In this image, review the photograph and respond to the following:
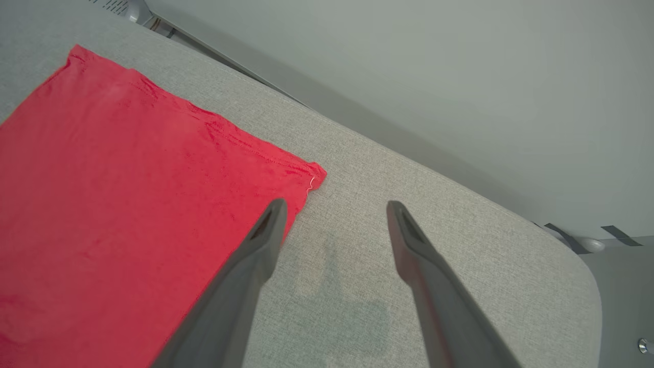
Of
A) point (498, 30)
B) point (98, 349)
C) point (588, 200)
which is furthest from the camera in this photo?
point (588, 200)

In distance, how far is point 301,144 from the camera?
29.4 centimetres

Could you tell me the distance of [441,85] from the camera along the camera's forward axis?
34.3 centimetres

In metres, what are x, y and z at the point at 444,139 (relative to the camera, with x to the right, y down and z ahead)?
(0.201, -0.075, 0.426)

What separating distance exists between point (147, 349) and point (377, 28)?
1.395ft

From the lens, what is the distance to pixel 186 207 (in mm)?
246

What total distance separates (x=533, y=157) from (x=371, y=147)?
0.249 meters

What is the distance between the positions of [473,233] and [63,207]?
42.9cm

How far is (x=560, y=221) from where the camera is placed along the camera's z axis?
43.5cm

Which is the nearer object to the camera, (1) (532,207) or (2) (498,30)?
(2) (498,30)

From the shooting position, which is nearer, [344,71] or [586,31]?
[586,31]

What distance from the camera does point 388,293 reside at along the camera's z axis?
0.248 m

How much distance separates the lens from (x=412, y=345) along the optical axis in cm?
23.6

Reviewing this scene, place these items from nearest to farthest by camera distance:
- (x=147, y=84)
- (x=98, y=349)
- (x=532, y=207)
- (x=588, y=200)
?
(x=98, y=349), (x=147, y=84), (x=588, y=200), (x=532, y=207)

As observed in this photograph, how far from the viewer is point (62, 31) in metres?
0.303

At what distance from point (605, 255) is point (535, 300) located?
1.028 feet

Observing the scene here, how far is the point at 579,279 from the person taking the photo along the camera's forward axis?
30.1 centimetres

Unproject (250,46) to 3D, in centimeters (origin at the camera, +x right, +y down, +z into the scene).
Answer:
(-15.4, -28.1, 50.6)

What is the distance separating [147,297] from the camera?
217 mm

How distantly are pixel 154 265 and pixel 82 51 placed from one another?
0.943ft

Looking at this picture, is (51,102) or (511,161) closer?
(51,102)

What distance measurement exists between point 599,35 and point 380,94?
0.865 feet

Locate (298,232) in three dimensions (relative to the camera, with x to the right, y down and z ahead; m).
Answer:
(-0.028, 0.050, 0.254)
